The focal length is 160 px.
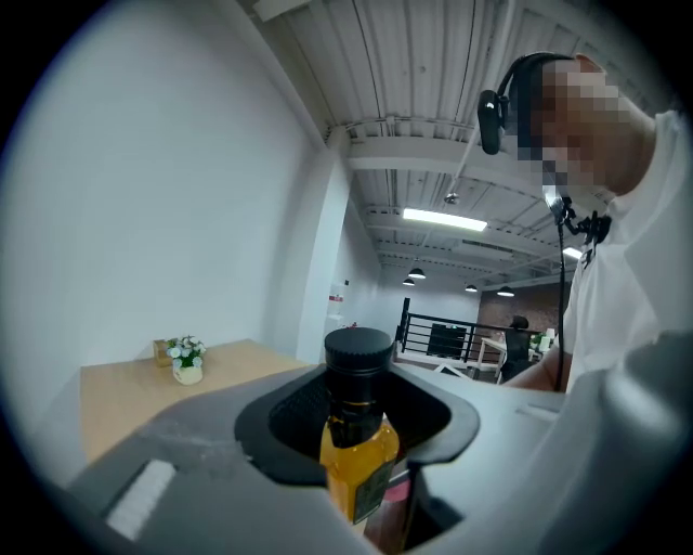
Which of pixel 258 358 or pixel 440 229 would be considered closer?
pixel 258 358

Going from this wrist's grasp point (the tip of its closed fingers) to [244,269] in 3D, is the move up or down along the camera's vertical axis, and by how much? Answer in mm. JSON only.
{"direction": "up", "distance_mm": 119}

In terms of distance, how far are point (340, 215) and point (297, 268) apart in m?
0.776

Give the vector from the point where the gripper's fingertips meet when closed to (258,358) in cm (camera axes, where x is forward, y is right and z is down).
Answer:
(67.2, -51.1, 38.1)

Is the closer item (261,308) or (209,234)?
(209,234)

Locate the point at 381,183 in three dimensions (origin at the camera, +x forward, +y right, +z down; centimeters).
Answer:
(236.1, 51.0, -152.9)

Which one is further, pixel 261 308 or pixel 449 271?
pixel 449 271

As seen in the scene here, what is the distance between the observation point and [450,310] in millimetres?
4541

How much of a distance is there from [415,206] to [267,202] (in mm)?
2601

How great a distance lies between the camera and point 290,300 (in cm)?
128.8

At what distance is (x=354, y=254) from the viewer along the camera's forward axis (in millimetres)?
3246

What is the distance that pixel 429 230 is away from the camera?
2.917m

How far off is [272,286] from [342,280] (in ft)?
5.570

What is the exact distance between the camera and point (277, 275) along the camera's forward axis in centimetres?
126.2

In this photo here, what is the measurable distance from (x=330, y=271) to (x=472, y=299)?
4925 millimetres

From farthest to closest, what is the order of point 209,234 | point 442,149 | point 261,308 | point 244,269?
point 442,149, point 261,308, point 244,269, point 209,234

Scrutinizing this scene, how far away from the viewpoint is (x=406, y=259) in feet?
15.692

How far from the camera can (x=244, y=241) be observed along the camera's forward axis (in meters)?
0.905

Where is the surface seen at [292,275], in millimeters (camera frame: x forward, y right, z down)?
(1309, -469, -31)

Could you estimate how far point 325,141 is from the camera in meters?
1.389

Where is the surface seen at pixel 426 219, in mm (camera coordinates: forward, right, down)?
(1993, 1019, -803)

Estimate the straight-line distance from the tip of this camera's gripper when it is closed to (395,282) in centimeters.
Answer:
494.7

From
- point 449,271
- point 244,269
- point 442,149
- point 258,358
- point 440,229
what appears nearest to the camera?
point 258,358

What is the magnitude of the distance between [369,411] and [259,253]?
1179mm

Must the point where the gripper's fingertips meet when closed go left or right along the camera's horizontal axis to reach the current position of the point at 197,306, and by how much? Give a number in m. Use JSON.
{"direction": "left", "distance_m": 0.796}

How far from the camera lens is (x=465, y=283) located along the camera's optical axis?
177.52 inches

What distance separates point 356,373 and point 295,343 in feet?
4.343
